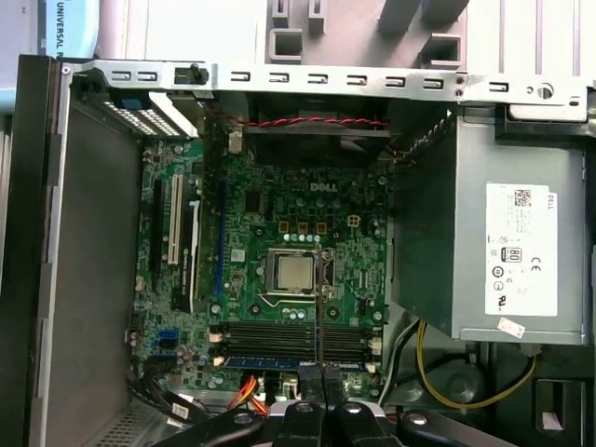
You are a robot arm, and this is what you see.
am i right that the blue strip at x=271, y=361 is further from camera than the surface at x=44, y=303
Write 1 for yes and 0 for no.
1

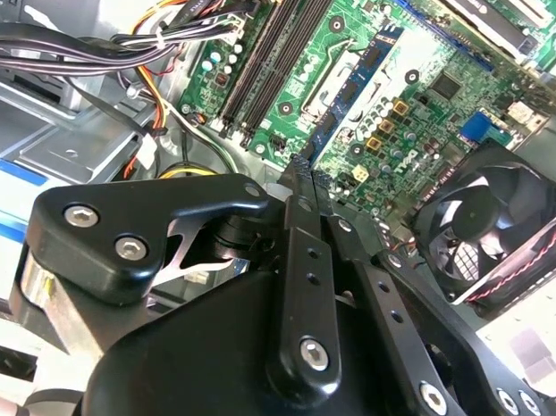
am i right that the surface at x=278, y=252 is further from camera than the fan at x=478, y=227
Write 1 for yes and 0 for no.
0

